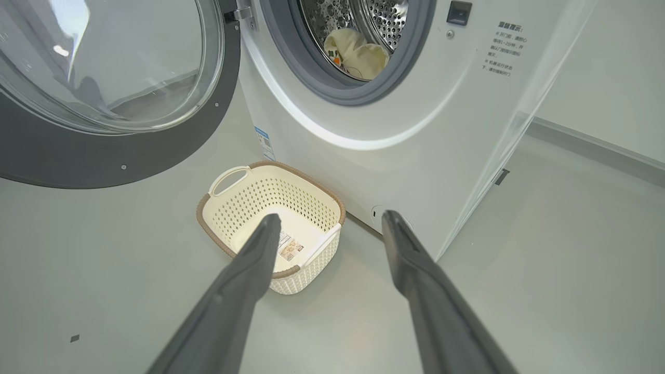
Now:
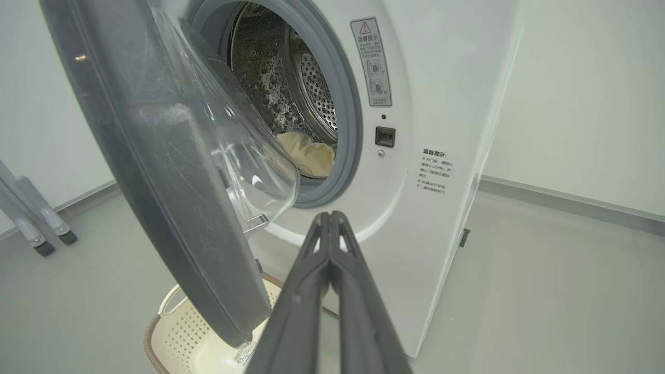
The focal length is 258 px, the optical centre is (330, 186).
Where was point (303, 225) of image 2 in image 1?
[344, 125]
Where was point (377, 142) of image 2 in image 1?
[449, 20]
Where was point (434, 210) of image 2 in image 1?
[493, 97]
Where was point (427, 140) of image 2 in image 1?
[505, 13]
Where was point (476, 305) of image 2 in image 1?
[499, 236]
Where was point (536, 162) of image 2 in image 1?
[599, 110]
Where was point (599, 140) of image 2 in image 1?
out of view
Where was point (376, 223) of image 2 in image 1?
[425, 120]
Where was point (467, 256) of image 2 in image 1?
[499, 196]
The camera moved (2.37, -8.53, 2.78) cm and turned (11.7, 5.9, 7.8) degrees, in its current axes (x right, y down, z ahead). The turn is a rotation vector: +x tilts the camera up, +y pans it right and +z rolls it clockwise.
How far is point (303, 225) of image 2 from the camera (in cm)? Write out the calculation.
Match in image 1: (344, 125)
Lens distortion: small
Without the rotation = (344, 125) rotated by (-11.7, -5.9, -7.8) degrees = (313, 179)
Parallax in y = 179 - 225 = -46 px
Pixels from centre = 179 - 186 = -7 px
Depth = (focal length · move down - pixels from centre · move ahead) / parallax = (258 · (-8.53) - (-7) · 2.78) / (-46) = (-2200.74 - (-19.46)) / (-46) = -2181.28 / (-46) = 47.4 cm
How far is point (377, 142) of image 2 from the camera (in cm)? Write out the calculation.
Match in image 1: (449, 20)
Lens distortion: small
Without the rotation = (449, 20) rotated by (-11.7, -5.9, -7.8) degrees = (391, 80)
Parallax in y = 80 - 142 = -62 px
Pixels from centre = 80 - 186 = -106 px
Depth = (focal length · move down - pixels from centre · move ahead) / parallax = (258 · (-8.53) - (-106) · 2.78) / (-62) = (-2200.74 - (-294.68)) / (-62) = -1906.06 / (-62) = 30.7 cm
